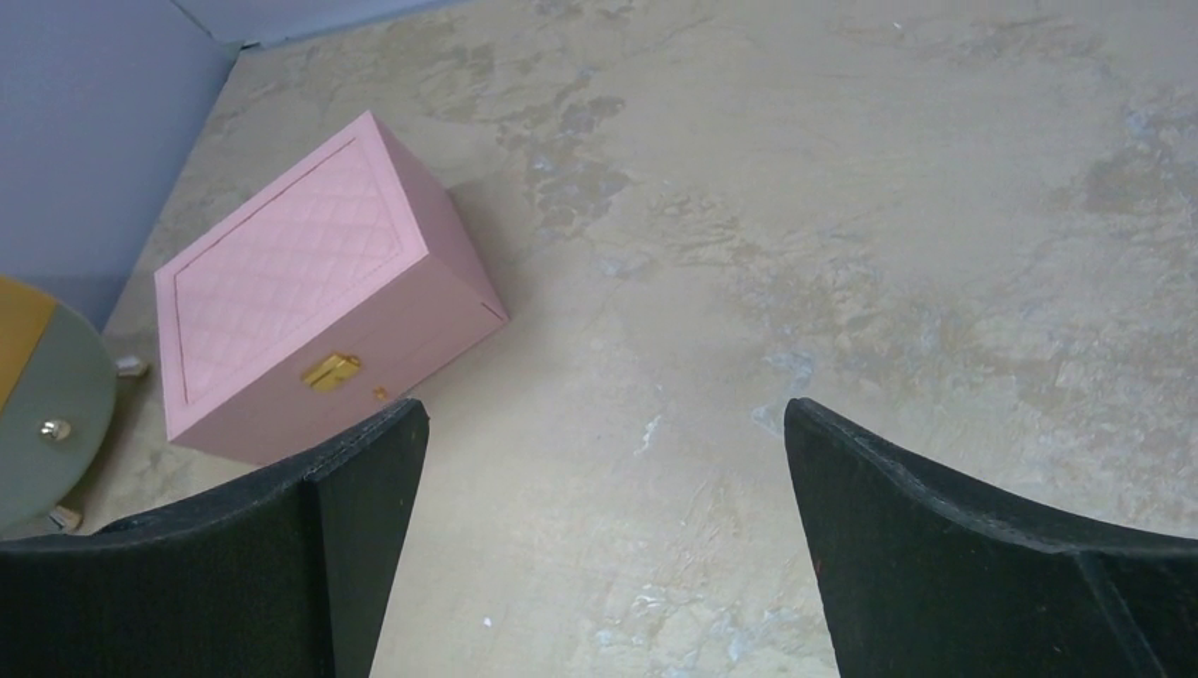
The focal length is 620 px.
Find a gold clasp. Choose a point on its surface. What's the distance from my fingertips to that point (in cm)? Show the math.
Where the fingertips would meet: pixel (603, 411), depth ≈ 15.0 cm
Gold clasp: pixel (338, 366), depth ≈ 42.4 cm
Forward = object depth − fingertip depth = 42.4 − 15.0 = 27.4 cm
Right of the fingertips ≈ -18.7 cm
Down from the fingertips ≈ -0.3 cm
Total distance = √(forward² + right² + down²) = √(27.4² + (-18.7)² + (-0.3)²) = 33.2 cm
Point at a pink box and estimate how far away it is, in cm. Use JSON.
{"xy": [331, 286], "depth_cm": 41.6}
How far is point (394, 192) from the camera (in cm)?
42.6
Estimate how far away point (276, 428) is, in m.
0.45
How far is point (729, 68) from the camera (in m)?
0.50
